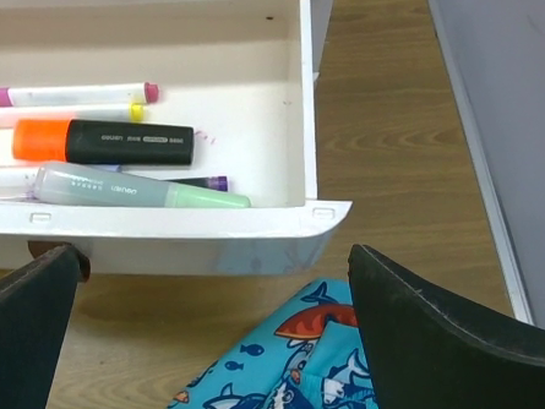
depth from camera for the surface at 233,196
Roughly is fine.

approximately 26 centimeters

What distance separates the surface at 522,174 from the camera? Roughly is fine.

approximately 49 centimeters

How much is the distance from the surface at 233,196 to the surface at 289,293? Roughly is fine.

approximately 18 centimeters

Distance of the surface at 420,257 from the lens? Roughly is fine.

approximately 44 centimeters

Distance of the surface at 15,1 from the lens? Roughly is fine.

approximately 23 centimeters

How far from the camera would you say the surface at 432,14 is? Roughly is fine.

approximately 56 centimeters

